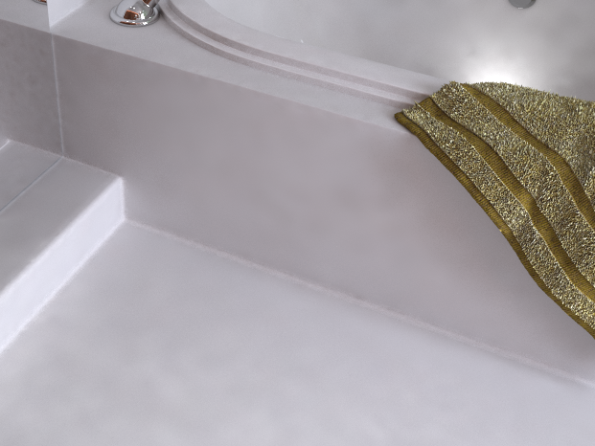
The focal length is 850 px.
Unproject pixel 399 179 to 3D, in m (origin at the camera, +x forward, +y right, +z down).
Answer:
(1.66, 0.19, -0.08)

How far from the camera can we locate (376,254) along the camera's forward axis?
1786 mm

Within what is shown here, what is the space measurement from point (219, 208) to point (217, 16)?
0.42m

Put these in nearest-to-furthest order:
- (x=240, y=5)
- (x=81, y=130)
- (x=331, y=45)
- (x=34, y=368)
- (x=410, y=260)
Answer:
(x=34, y=368) < (x=410, y=260) < (x=81, y=130) < (x=240, y=5) < (x=331, y=45)

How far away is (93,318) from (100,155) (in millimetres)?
394

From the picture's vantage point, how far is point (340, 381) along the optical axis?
170cm

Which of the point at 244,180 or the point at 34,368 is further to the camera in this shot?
the point at 244,180

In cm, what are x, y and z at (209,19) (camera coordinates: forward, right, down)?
(181, -19, -44)

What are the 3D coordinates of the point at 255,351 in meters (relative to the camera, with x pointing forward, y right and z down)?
(1.74, -0.09, 0.26)

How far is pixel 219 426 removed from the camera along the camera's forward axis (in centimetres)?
159

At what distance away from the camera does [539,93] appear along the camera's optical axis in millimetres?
1635

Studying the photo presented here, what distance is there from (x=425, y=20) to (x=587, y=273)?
1.05 m

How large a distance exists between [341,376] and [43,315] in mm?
631

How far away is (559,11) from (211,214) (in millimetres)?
1057

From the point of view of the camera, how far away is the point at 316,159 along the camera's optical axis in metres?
1.70

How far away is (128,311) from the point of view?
179 centimetres

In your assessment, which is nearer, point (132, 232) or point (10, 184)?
point (10, 184)

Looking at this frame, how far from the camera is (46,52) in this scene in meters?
1.78

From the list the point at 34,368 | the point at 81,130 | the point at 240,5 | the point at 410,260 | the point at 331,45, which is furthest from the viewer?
the point at 331,45

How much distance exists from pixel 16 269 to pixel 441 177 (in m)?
0.85

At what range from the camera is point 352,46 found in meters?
2.46

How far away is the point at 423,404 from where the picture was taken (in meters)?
1.68

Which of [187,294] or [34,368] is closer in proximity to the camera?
[34,368]
